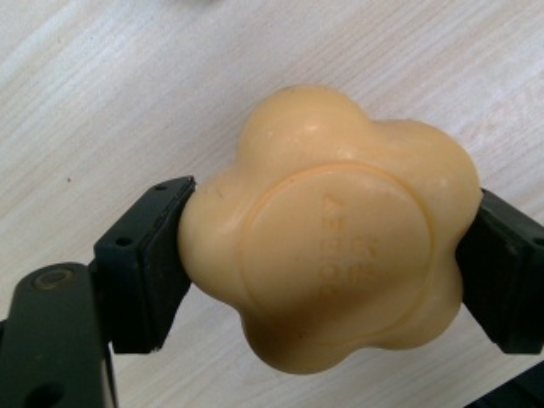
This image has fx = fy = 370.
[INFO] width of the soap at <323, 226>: 6.6cm.
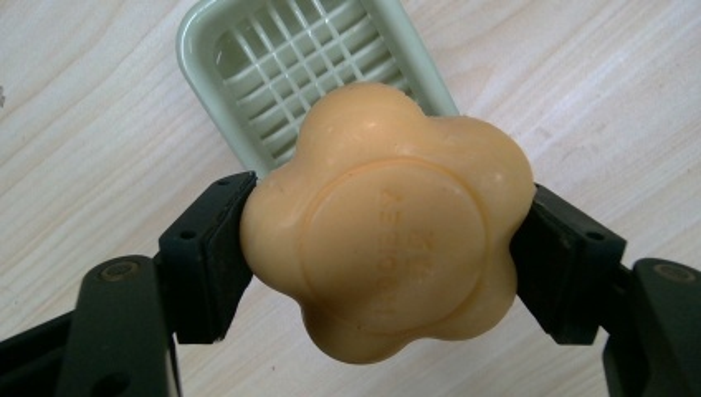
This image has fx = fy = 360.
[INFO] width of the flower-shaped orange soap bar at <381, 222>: 6.5cm.
